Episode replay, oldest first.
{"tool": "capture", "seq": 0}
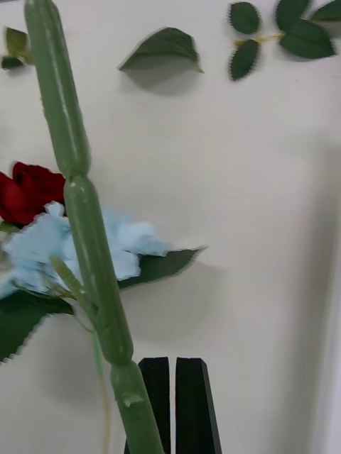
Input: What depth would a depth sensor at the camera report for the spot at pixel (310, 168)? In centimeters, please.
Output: Seen from the camera, the spot at pixel (310, 168) lies at a depth of 26.0 centimeters.
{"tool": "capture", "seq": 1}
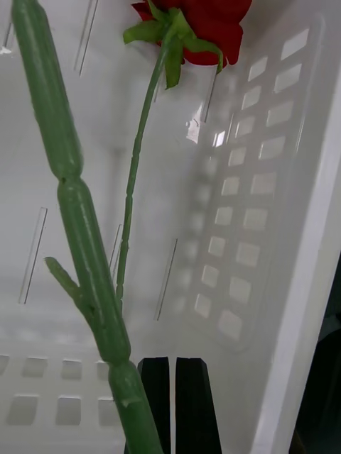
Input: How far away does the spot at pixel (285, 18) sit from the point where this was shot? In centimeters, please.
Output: The estimated depth of the spot at pixel (285, 18) from the camera is 20.8 centimeters.
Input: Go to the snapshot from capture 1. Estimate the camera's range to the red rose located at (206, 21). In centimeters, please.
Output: From the look of it, the red rose located at (206, 21) is 18.7 centimeters from the camera.
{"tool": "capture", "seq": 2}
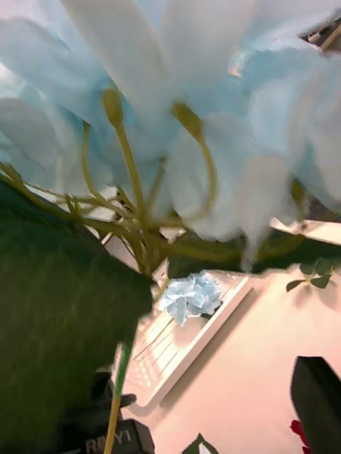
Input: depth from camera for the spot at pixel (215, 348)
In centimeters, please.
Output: The depth of the spot at pixel (215, 348) is 54.7 centimeters.
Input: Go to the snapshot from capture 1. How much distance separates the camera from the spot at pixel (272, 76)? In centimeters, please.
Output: The spot at pixel (272, 76) is at a depth of 20.8 centimeters.
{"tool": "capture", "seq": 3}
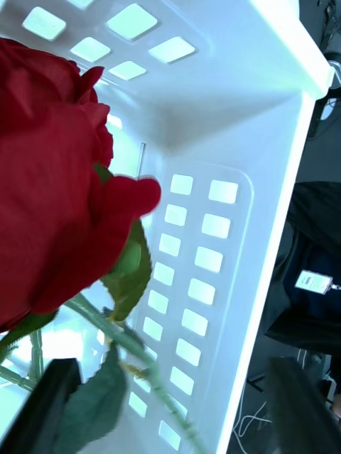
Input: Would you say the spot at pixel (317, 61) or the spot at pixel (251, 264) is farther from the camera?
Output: Measured from the camera, the farther of the spot at pixel (317, 61) and the spot at pixel (251, 264) is the spot at pixel (251, 264).
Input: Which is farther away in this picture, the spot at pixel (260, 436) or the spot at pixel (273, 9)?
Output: Checking the spot at pixel (260, 436) against the spot at pixel (273, 9), the farther from the camera turns out to be the spot at pixel (260, 436).
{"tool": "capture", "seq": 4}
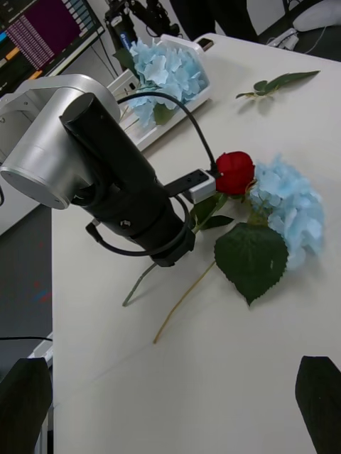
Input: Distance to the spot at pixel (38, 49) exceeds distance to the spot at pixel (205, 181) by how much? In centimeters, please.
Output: From the viewpoint, the spot at pixel (38, 49) is farther than the spot at pixel (205, 181) by approximately 141.0 centimeters.
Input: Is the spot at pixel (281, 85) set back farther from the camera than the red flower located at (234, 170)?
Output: Yes.
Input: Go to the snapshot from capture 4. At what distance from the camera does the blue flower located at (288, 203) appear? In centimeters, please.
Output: The distance between the lens and the blue flower located at (288, 203) is 32.8 centimeters.
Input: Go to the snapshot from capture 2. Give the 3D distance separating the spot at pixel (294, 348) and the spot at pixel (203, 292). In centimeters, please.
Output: distance from the spot at pixel (294, 348) to the spot at pixel (203, 292) is roughly 17.7 centimeters
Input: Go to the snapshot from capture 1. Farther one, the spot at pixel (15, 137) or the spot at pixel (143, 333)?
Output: Checking the spot at pixel (15, 137) against the spot at pixel (143, 333), the farther from the camera turns out to be the spot at pixel (143, 333).
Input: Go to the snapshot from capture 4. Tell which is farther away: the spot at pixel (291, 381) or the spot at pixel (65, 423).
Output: Of the spot at pixel (291, 381) and the spot at pixel (65, 423), the camera is farther from the spot at pixel (65, 423).
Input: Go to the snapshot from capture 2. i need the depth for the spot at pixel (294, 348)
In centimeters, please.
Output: The camera is separated from the spot at pixel (294, 348) by 42.3 centimeters.
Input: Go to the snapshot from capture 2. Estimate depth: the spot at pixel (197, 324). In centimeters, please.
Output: In camera coordinates, the spot at pixel (197, 324) has a depth of 62.6 centimeters.
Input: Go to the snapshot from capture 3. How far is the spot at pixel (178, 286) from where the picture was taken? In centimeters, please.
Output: In camera coordinates, the spot at pixel (178, 286) has a depth of 22.2 centimeters.
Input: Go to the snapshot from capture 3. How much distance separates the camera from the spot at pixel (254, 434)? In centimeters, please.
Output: From the look of it, the spot at pixel (254, 434) is 257.4 centimeters from the camera.
